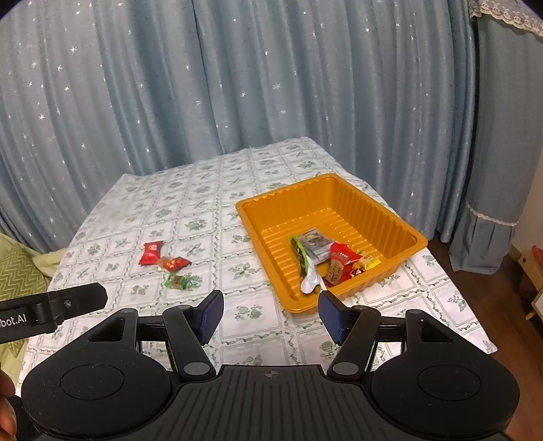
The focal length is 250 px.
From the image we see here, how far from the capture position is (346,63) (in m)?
0.829

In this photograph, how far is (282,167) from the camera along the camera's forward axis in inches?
28.46

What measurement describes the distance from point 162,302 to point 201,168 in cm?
57.1

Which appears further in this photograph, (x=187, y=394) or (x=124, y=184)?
(x=124, y=184)

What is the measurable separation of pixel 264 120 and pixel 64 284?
34.88 inches

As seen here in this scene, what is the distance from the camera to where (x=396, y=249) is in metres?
0.355

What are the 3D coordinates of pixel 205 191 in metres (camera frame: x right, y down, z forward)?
(-0.182, -0.120, 0.685)

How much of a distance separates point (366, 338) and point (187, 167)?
0.932m

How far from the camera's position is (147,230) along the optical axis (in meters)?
0.577

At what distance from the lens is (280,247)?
17.82 inches

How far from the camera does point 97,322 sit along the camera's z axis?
14.42 inches

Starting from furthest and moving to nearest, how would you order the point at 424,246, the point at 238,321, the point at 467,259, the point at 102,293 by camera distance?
the point at 467,259
the point at 238,321
the point at 424,246
the point at 102,293

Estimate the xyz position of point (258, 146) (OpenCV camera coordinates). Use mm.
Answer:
(-44, -332, 917)

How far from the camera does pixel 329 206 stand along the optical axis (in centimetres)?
52.1

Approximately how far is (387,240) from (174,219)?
47.5 centimetres

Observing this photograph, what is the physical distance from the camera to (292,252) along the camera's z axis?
0.436 m

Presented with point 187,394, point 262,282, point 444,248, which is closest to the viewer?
point 187,394

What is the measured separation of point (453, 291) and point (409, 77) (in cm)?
107.1

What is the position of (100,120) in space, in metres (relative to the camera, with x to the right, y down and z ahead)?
(-0.680, -0.457, 0.772)

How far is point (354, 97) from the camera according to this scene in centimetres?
92.2

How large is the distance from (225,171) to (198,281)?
0.449 metres

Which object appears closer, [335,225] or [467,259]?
[335,225]

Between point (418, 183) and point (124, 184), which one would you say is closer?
point (124, 184)
